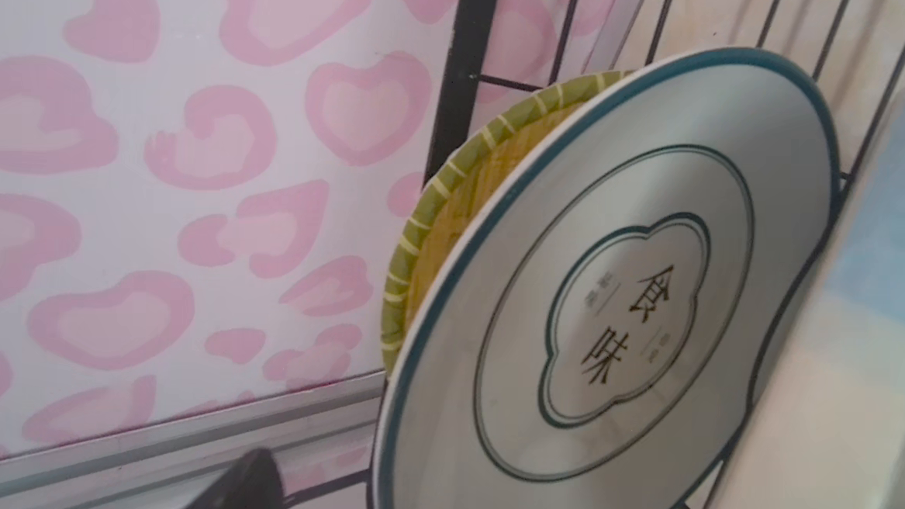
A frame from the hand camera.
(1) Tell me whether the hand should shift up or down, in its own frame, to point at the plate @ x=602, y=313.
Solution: Down.
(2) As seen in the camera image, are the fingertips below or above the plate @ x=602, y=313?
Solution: Below.
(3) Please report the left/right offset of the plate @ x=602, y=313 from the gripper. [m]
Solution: 0.030 meters right.
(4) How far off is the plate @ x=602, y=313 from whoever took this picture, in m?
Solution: 0.182 meters.
